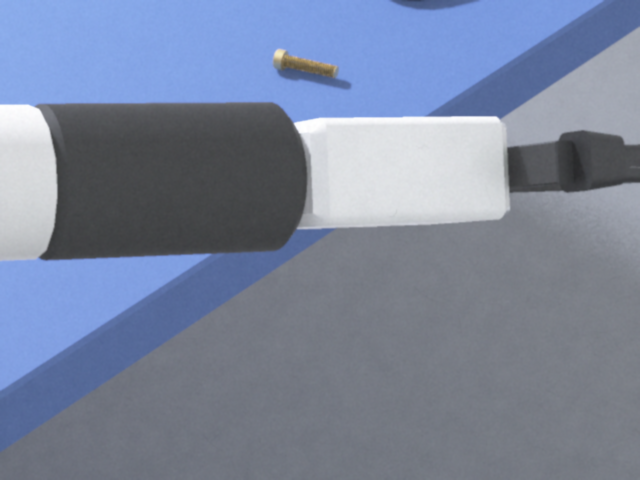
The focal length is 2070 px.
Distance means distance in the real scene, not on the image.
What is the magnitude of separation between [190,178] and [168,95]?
376 millimetres

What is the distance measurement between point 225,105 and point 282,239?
4.1 centimetres

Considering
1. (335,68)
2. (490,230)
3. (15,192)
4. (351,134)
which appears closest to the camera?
(15,192)

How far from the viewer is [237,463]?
1.927 m

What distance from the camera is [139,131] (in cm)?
56.0

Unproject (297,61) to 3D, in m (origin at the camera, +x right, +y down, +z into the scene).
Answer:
(-0.010, -0.081, 0.938)

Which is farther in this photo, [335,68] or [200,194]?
[335,68]

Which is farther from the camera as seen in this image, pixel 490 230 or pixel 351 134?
pixel 490 230

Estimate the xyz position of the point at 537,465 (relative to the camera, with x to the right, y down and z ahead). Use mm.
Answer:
(201, 208, 1912)

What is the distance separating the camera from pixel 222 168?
566 mm

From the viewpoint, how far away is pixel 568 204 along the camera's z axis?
2.191 metres

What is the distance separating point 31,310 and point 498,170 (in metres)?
0.287

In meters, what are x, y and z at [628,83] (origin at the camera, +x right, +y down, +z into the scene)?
(0.349, -0.177, 2.347)

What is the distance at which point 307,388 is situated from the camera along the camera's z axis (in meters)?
1.998

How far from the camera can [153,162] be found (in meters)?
0.558

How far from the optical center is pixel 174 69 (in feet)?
3.111

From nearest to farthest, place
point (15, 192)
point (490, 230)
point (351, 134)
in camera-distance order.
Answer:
point (15, 192), point (351, 134), point (490, 230)

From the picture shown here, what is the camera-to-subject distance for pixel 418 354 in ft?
6.652

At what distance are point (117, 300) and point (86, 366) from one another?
0.030 meters

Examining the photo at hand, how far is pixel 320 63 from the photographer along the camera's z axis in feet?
3.069

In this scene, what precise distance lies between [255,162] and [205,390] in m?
1.442
